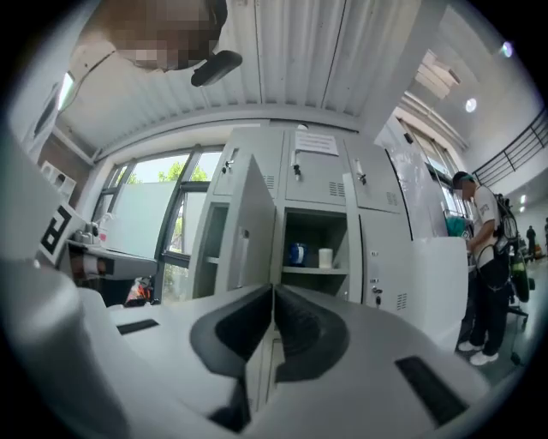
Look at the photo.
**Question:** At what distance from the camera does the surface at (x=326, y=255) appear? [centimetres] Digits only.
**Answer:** 46.9

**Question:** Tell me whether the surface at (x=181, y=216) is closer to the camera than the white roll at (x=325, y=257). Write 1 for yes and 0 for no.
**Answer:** 0

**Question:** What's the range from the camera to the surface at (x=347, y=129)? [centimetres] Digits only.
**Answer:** 133.9

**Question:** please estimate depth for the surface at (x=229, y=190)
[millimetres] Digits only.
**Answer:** 490

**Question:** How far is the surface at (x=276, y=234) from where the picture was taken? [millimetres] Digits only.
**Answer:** 431

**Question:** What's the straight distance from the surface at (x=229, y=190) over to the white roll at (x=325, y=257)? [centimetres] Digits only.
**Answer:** 45.6

